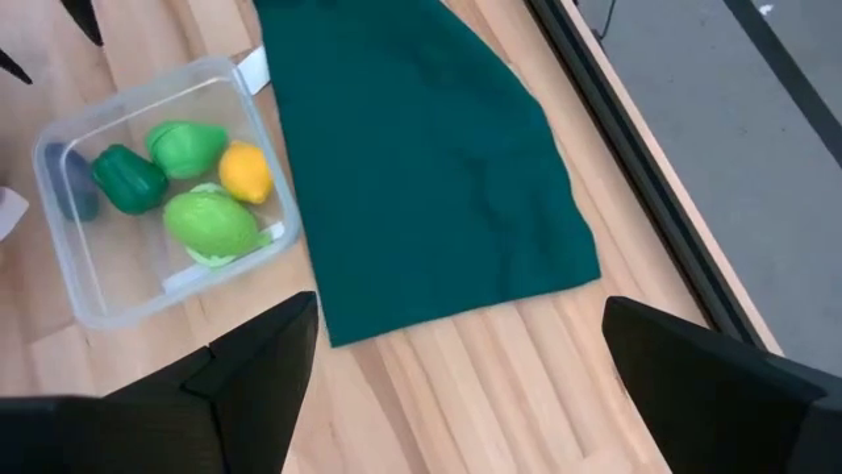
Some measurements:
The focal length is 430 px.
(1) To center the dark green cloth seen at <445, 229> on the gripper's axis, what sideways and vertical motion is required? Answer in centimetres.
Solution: right 1.2 centimetres, down 6.3 centimetres
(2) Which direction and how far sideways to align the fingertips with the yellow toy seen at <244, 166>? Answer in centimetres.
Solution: left 14.8 centimetres
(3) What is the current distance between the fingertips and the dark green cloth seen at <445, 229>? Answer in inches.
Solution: 10.0 inches
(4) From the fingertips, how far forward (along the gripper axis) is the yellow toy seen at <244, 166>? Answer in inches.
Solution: 9.5 inches
